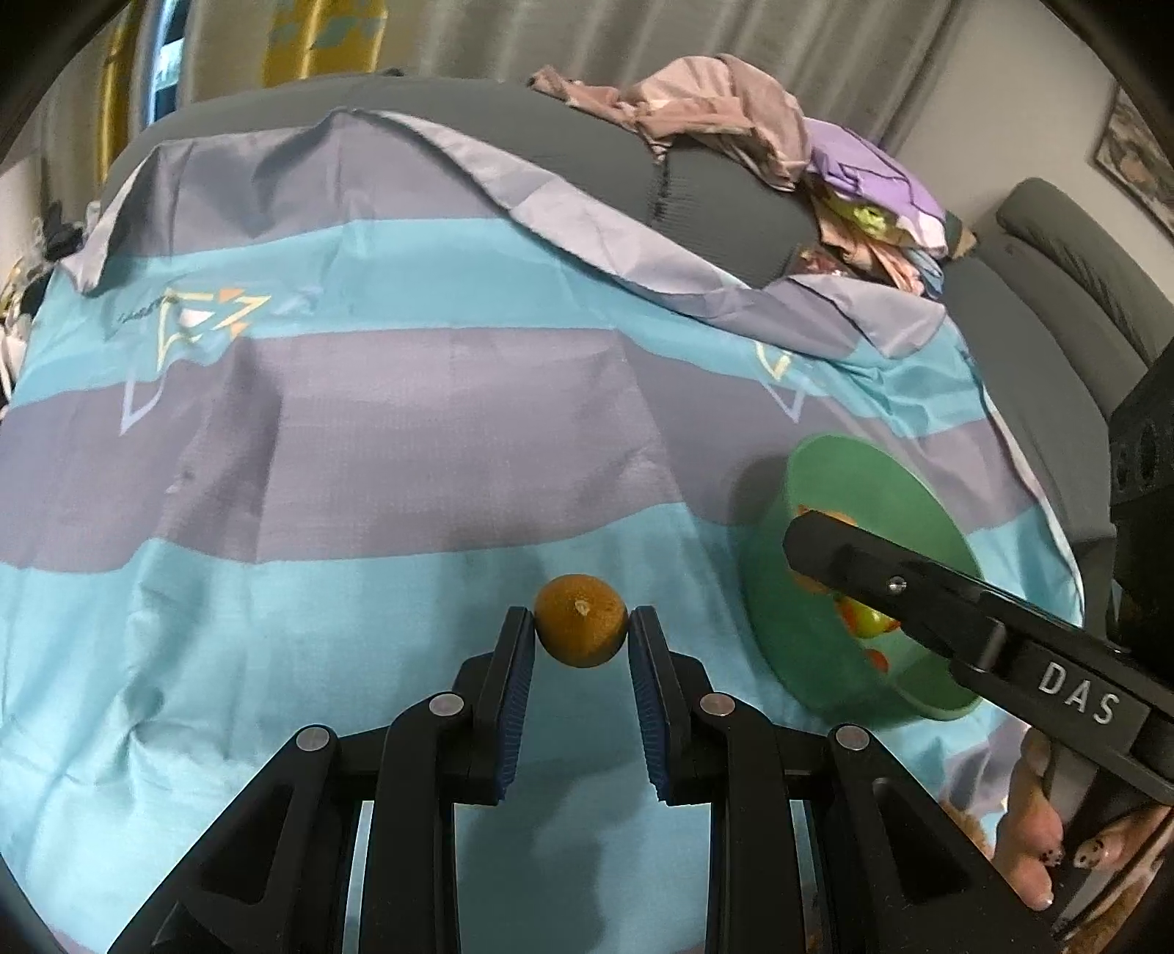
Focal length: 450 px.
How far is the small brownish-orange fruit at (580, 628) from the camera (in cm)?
12.4
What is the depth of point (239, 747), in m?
0.135
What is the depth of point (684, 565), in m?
0.231
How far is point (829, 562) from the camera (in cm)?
10.8
